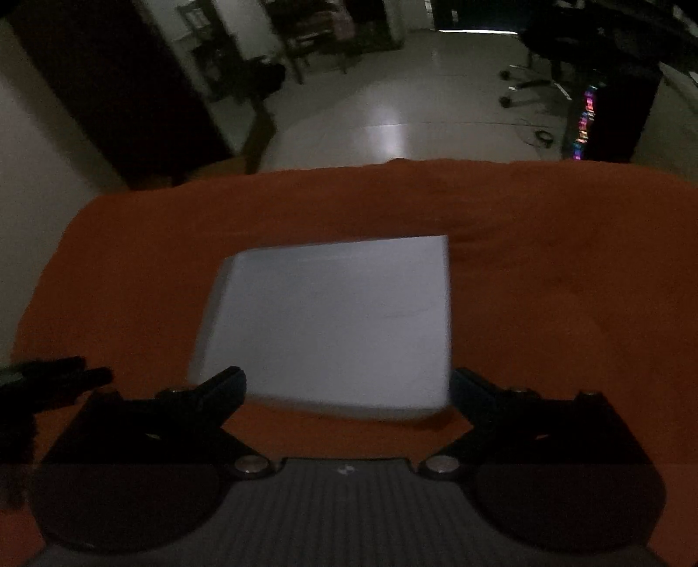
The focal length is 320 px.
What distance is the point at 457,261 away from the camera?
461 mm

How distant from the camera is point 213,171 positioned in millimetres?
1139

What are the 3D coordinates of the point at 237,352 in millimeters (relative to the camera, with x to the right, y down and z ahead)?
(-173, 82, 464)

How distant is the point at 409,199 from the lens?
0.532 metres

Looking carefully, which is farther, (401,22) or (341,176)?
(401,22)

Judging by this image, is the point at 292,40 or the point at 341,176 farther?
the point at 292,40

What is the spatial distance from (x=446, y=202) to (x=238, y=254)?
37.3cm

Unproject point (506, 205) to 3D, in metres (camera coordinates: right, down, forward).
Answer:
(0.252, -0.152, 0.480)

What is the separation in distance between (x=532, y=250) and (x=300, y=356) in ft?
1.224

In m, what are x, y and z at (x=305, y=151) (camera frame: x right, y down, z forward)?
(-0.230, -0.702, 1.453)

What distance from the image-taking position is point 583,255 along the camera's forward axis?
0.408 meters

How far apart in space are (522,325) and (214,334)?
460mm

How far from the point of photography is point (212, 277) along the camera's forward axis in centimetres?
56.0

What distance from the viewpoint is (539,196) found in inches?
18.50

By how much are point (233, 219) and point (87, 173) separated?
1147mm

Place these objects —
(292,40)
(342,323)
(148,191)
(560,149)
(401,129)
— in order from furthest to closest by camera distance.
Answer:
(292,40) → (401,129) → (560,149) → (148,191) → (342,323)

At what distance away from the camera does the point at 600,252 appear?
401mm

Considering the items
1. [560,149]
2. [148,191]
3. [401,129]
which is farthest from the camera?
[401,129]

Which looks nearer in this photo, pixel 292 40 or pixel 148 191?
pixel 148 191

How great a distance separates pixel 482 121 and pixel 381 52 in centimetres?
121.6

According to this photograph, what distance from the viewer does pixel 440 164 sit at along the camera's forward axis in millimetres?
551

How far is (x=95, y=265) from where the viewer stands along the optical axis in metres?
0.699

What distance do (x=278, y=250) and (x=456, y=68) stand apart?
1.850 metres
